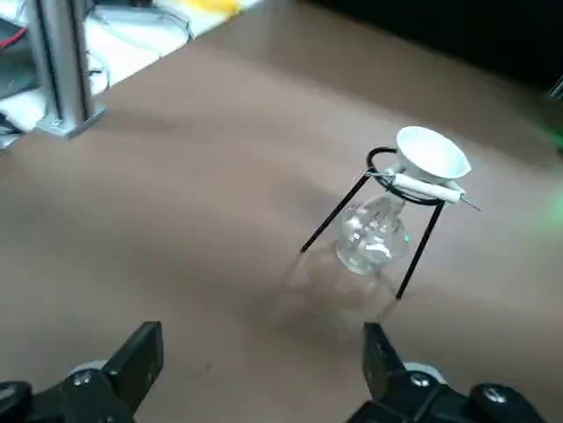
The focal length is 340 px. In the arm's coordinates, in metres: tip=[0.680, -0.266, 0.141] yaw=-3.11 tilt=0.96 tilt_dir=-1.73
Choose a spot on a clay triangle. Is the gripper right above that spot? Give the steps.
Clay triangle: at (424, 184)
Where the gripper would land: (226, 416)
Offset right in the picture ~ 0.123 m
Offset up in the picture ~ 0.140 m
Picture right, in the arm's axes = (cos(yaw), sin(yaw)) = (cos(-3.11), sin(-3.11)) = (-1.000, -0.032)
Picture up, in the arm's axes = (-sin(yaw), cos(yaw)) = (0.032, -1.000)
Move = offset right * picture right + offset up * picture up = 0.123 * (-1.000, -0.032) + 0.140 * (0.032, -1.000) = (-0.119, -0.144) m
New position = tip + move = (0.680, -0.266) + (-0.119, -0.144) = (0.561, -0.410) m
Distance to move = sqrt((-0.119)**2 + (-0.144)**2) = 0.187 m
Lined up (within 0.02 m)? 0.187 >= 0.02, so no
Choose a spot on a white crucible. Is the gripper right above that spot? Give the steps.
White crucible: at (431, 154)
Where the gripper would land: (226, 416)
Offset right in the picture ~ 0.130 m
Offset up in the picture ~ 0.166 m
Picture right, in the arm's axes = (cos(yaw), sin(yaw)) = (cos(-3.11), sin(-3.11)) = (-1.000, -0.032)
Picture up, in the arm's axes = (-sin(yaw), cos(yaw)) = (0.032, -1.000)
Move = offset right * picture right + offset up * picture up = 0.130 * (-1.000, -0.032) + 0.166 * (0.032, -1.000) = (-0.125, -0.170) m
New position = tip + move = (0.680, -0.266) + (-0.125, -0.170) = (0.555, -0.436) m
Distance to move = sqrt((-0.125)**2 + (-0.170)**2) = 0.211 m
Lined up (within 0.02 m)? 0.211 >= 0.02, so no
